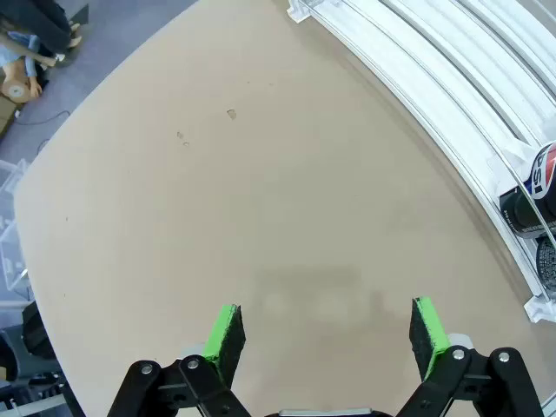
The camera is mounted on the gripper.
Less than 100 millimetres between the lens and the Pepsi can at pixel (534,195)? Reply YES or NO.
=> NO
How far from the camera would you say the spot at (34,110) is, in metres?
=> It's roughly 1.777 metres from the lens.
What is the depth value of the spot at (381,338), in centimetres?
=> 22.7 centimetres, roughly.
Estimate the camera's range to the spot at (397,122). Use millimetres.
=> Roughly 249 millimetres.
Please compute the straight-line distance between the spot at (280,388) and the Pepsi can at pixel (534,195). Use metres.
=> Somewhere around 0.242 metres.
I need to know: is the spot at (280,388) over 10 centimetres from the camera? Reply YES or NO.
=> YES
